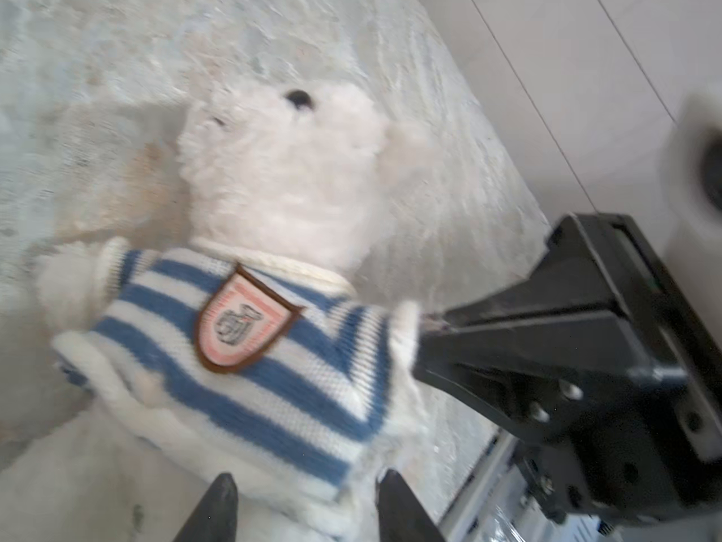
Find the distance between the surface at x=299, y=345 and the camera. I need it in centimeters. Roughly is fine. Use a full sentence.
The surface at x=299, y=345 is at a depth of 13 cm.

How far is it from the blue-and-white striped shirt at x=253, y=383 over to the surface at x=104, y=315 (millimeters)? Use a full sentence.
The estimated distance from the surface at x=104, y=315 to the blue-and-white striped shirt at x=253, y=383 is 76 mm.

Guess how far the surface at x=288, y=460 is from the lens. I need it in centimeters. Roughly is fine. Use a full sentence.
The camera sees the surface at x=288, y=460 at a depth of 12 cm.

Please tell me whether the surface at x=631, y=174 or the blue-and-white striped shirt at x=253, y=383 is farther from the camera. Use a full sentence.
Checking the surface at x=631, y=174 against the blue-and-white striped shirt at x=253, y=383, the farther from the camera turns out to be the surface at x=631, y=174.

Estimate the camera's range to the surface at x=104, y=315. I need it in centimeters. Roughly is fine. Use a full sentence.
The depth of the surface at x=104, y=315 is 15 cm.

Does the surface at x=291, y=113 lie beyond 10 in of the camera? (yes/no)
no

